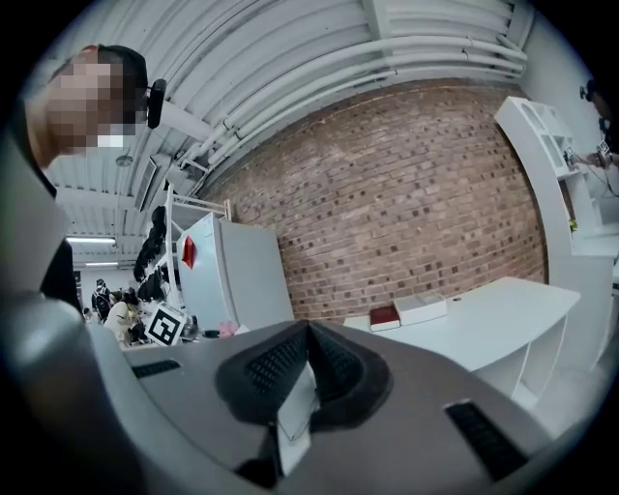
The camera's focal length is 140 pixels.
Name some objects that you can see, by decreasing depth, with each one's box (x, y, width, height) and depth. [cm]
- white refrigerator: [177, 214, 116, 117]; 67.6 cm
- white box: [394, 292, 53, 34]; 61.1 cm
- pink object: [219, 321, 20, 17]; 27.1 cm

